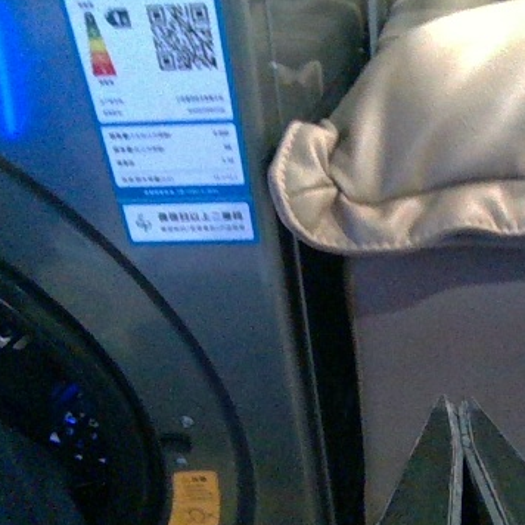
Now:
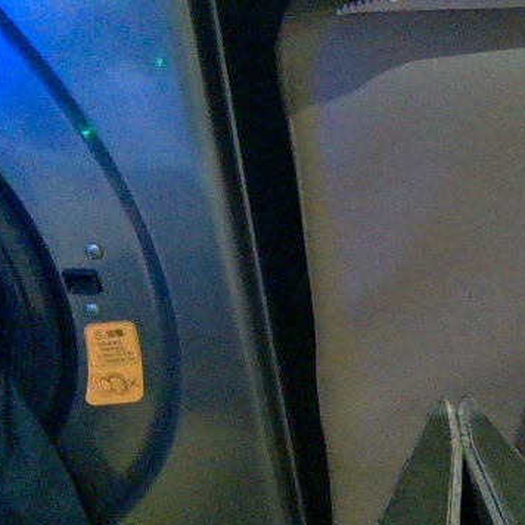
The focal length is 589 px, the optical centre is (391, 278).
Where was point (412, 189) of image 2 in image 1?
[453, 377]
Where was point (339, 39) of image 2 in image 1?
[397, 270]
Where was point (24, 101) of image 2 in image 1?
[142, 320]
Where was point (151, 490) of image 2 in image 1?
out of view
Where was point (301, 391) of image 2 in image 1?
[351, 514]
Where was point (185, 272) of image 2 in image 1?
[262, 437]
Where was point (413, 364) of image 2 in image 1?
hidden
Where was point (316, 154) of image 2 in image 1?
[374, 350]
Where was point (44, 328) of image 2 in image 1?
[139, 473]
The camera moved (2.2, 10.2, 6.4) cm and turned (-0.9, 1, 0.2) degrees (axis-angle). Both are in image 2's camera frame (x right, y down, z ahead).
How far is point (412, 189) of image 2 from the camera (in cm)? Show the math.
Same point in image 1: (453, 377)
Lens distortion: small
With the camera's turn undone = (453, 377) rotated by (0.9, -1, -0.2) degrees = (443, 367)
Disparity in y = 367 − 189 = 178 px
Pixels from centre = 367 − 278 = 89 px
Depth = (focal length × move down − pixels from centre × move ahead) ÷ disparity = (589 × 10.2 − 89 × 6.4) ÷ 178 = (6007.8 − 569.6) ÷ 178 = 5438.2 ÷ 178 = 30.6 cm
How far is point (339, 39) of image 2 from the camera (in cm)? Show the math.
Same point in image 1: (397, 270)
Lens distortion: small
With the camera's turn undone = (397, 270) rotated by (0.9, -1, -0.2) degrees = (387, 261)
Disparity in y = 261 − 39 = 222 px
Pixels from centre = 261 − 278 = -17 px
Depth = (focal length × move down − pixels from centre × move ahead) ÷ disparity = (589 × 10.2 − (-17) × 6.4) ÷ 222 = (6007.8 − (-108.8)) ÷ 222 = 6116.6 ÷ 222 = 27.6 cm
